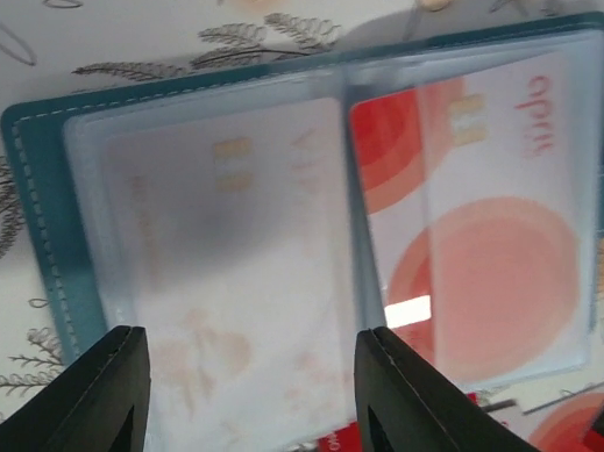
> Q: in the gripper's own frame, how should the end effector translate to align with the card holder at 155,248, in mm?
24 mm left, then 4 mm up
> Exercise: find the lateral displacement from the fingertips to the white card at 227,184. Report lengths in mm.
7 mm left
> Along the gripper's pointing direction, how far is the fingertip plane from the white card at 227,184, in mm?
roughly 37 mm
